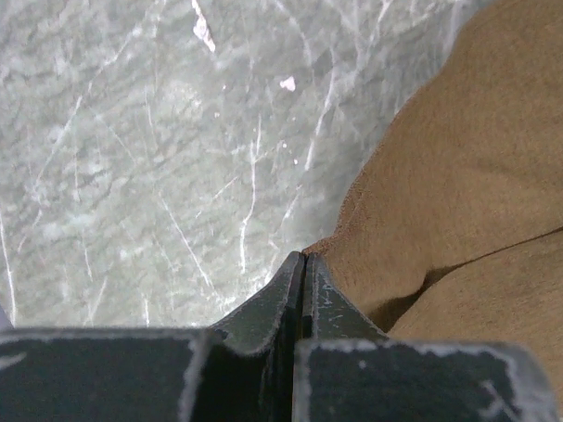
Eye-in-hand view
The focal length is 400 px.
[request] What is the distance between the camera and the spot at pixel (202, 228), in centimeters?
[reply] approx. 35.2 centimeters
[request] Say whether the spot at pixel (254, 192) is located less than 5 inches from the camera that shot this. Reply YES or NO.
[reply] NO
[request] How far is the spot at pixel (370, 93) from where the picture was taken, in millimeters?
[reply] approx. 312 millimeters
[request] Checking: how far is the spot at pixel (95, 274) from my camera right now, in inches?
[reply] approx. 14.7 inches
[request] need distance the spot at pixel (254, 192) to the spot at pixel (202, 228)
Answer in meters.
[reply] approx. 0.056 meters
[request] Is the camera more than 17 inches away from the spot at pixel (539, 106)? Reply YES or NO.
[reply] NO
